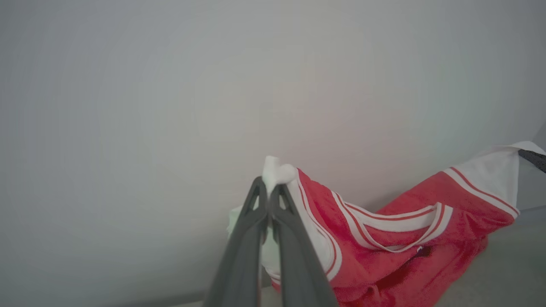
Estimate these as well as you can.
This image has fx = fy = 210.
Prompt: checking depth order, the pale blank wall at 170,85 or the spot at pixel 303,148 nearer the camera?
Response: The pale blank wall at 170,85.

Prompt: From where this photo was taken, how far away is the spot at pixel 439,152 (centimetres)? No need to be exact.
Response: 33 cm.

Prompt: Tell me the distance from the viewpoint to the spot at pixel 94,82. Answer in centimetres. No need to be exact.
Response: 20 cm.

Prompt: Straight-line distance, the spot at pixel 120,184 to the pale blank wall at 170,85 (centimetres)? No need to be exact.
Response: 14 cm.

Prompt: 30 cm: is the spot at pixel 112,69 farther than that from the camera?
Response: No.

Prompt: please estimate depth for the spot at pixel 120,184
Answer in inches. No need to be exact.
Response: 10 in.

